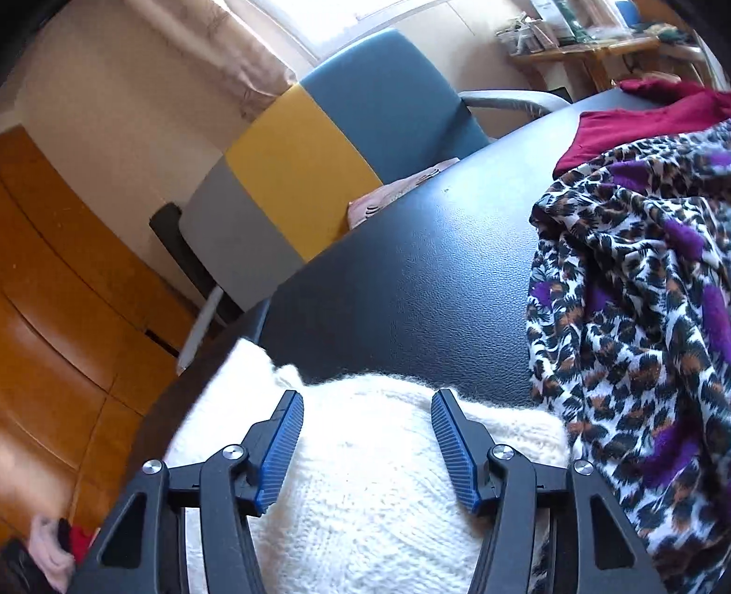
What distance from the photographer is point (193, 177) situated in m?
1.128

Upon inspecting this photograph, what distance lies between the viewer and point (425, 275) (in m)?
0.278

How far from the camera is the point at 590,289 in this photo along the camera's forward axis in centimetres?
13.7

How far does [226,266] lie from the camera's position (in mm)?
1095

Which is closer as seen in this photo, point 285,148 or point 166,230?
point 285,148

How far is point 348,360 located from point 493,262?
0.522 ft

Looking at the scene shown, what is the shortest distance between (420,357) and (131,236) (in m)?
1.784

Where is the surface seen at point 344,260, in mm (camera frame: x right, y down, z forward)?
(-30, -52, 419)

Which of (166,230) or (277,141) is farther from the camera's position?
(166,230)

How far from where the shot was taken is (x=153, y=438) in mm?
534

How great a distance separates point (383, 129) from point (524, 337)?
86.7cm

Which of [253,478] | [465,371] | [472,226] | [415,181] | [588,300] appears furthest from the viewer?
[415,181]

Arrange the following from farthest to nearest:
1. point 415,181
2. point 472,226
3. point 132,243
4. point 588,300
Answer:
point 132,243, point 415,181, point 472,226, point 588,300

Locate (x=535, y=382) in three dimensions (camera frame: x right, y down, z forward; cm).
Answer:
(9.5, 4.6, 13.7)

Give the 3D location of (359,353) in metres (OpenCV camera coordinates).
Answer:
(-0.005, 0.052, 0.265)

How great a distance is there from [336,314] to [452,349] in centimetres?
16.5

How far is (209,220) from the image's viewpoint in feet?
3.320

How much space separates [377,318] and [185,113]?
1.350m

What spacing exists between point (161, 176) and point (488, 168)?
4.760 feet

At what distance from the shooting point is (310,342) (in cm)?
33.4

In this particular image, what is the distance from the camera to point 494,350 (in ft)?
0.586

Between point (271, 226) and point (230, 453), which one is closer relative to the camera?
point (230, 453)

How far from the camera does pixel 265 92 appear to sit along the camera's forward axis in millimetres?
850
